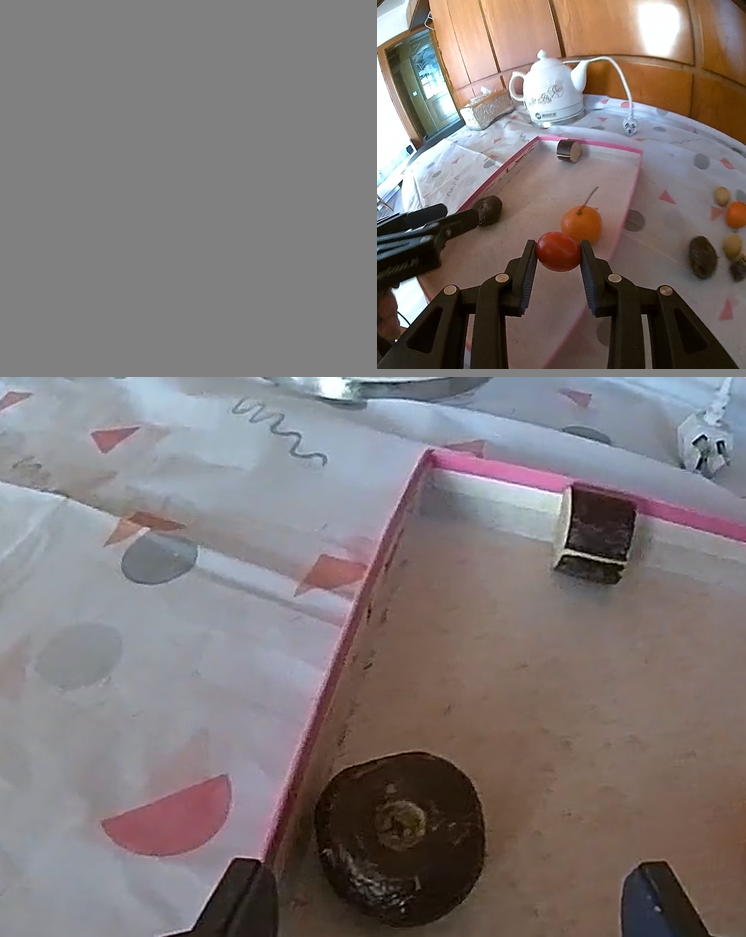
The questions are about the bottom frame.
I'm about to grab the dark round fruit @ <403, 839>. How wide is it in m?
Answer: 0.040
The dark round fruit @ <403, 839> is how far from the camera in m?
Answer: 0.159
